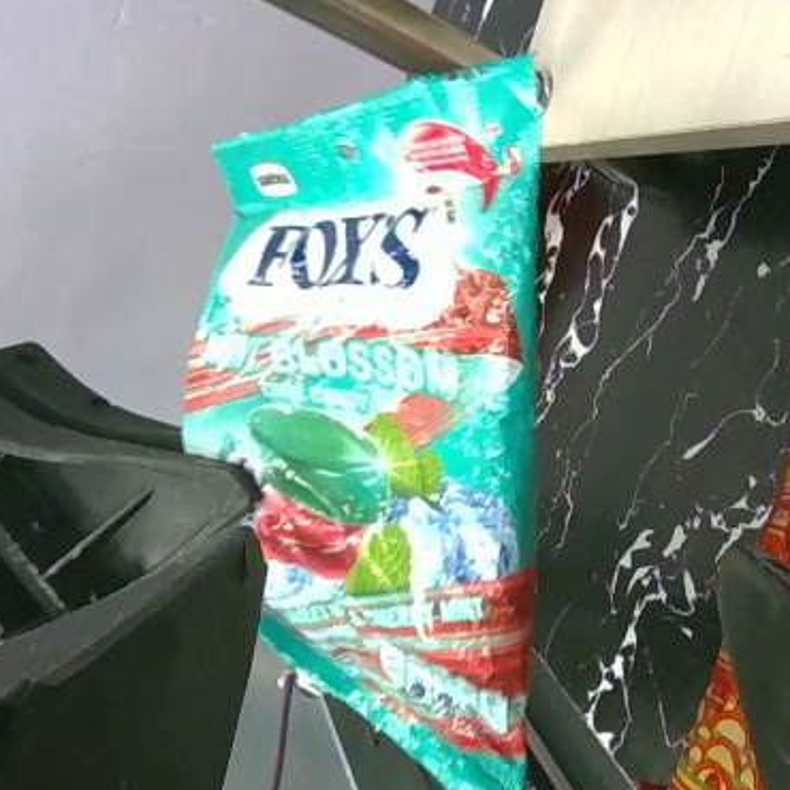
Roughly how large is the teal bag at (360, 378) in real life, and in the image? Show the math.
Real size: about 16.1 cm
Edge pixels: (357, 710), (363, 104)
Size in the image = sqrt((363 - 357)^2 + (710 - 104)^2) = 606 px
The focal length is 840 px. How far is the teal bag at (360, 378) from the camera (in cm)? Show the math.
Depth = focal length * real size / size in the image = 840 * 16.1 / 606 = 22.3 cm
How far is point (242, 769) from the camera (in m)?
0.643
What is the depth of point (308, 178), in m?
0.224
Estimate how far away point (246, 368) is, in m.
0.232
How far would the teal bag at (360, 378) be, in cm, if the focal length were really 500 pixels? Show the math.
Depth = focal length * real size / size in the image = 500 * 16.1 / 606 = 13.3 cm
